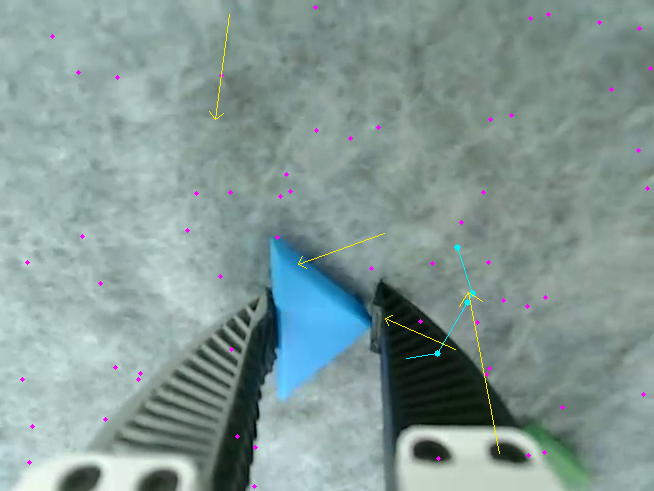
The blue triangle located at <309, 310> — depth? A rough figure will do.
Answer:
11 cm
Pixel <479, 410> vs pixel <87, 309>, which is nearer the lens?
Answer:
pixel <479, 410>
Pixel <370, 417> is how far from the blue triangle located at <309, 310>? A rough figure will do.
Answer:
5 cm
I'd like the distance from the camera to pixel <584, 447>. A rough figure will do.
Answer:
16 cm
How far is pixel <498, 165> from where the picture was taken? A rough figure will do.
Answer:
10 cm
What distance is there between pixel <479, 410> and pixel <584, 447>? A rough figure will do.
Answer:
11 cm
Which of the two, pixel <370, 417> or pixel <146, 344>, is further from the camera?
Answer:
pixel <370, 417>
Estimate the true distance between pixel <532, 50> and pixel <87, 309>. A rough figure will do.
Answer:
11 cm
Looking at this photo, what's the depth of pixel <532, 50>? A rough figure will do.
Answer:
9 cm
